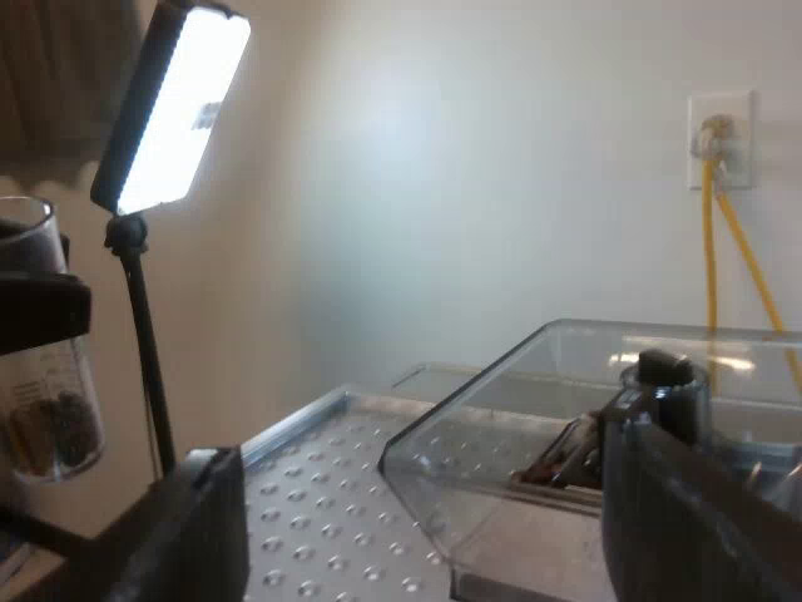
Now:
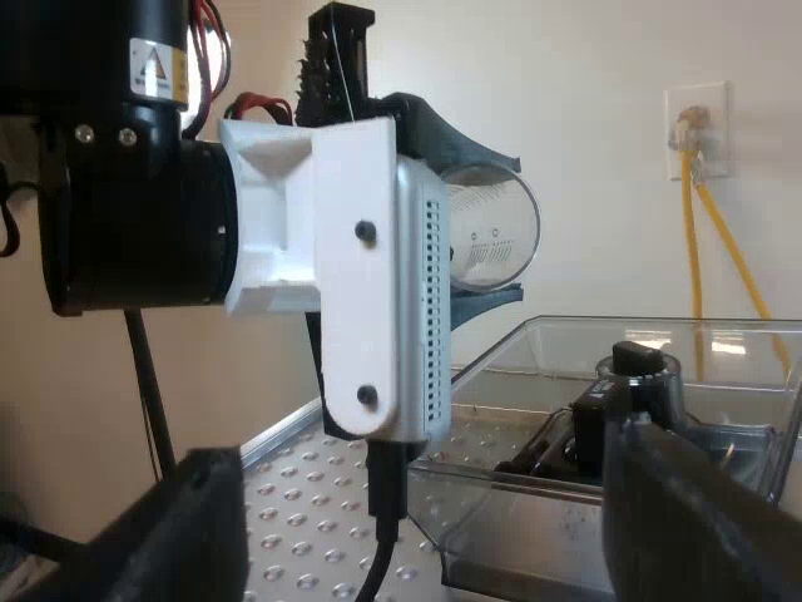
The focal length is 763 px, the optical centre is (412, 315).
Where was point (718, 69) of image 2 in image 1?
[744, 79]
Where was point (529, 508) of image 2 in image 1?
[548, 523]
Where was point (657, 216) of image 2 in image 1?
[675, 226]
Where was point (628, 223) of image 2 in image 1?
[645, 232]
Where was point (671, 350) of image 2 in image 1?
[698, 361]
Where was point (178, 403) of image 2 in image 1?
[183, 396]
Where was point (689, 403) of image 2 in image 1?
[717, 418]
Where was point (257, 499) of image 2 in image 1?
[259, 499]
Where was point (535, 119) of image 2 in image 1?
[555, 123]
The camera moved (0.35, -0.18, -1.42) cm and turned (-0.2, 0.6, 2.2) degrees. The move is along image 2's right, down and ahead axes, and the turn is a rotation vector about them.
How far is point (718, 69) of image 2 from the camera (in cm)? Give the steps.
In image 1: (744, 79)
Lens distortion: small
With the camera's turn undone = (744, 79) rotated by (0.2, -0.6, -2.2) degrees = (726, 65)
Shift in x = 726 − 718 = 8 px, too small to triangulate
Depth by eye ≈ 99.0 cm
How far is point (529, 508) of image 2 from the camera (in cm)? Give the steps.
In image 1: (548, 523)
Lens distortion: small
With the camera's turn undone = (548, 523) rotated by (0.2, -0.6, -2.2) degrees = (547, 515)
Shift in x = 547 − 529 = 18 px
Pixels from centre = 547 − 412 = 135 px
Depth = (focal length × move right − pixels from centre × move ahead) / shift = (763 × 0.35 − 135 × (-1.42)) / 18 = (267.05 − (-191.7)) / 18 = 458.75 / 18 = 25.5 cm
